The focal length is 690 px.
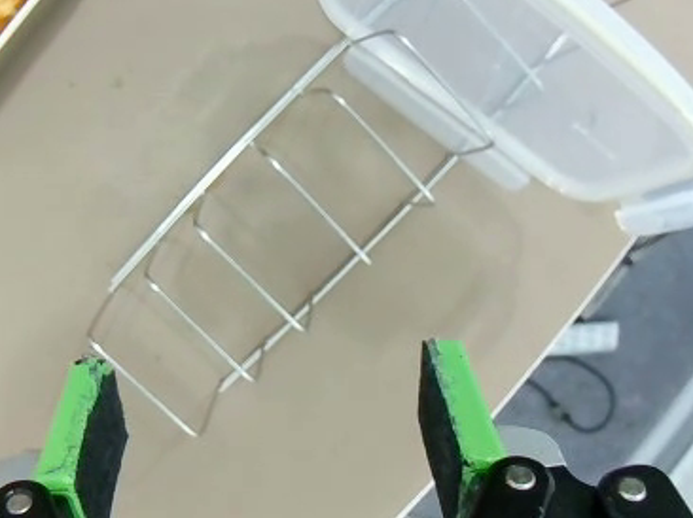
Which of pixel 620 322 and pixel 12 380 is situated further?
pixel 620 322

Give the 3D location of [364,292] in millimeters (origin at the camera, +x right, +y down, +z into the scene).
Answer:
(10, 19, 387)

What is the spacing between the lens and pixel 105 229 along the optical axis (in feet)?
1.22

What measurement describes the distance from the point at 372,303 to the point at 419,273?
0.105 ft

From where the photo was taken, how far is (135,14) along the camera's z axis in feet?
1.19

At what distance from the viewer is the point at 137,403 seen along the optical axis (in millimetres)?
381

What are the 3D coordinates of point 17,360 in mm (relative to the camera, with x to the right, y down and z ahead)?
(-194, 62, 373)

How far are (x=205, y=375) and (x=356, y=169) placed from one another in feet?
0.48

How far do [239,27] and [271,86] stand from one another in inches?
1.52

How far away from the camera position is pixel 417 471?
1.312 ft

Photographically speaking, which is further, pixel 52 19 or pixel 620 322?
pixel 620 322

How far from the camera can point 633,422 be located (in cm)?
126.3

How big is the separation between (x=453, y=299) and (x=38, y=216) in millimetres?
244

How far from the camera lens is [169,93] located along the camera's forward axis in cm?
36.8

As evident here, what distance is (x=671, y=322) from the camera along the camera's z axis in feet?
4.08

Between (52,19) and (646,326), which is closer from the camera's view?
(52,19)

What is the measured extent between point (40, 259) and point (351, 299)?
18.1 centimetres

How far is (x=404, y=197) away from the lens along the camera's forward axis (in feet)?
1.26

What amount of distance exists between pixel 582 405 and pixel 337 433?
3.200 ft

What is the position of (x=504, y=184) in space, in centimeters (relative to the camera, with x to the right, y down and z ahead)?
(9.1, -4.2, 38.7)

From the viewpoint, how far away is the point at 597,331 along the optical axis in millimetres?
1231
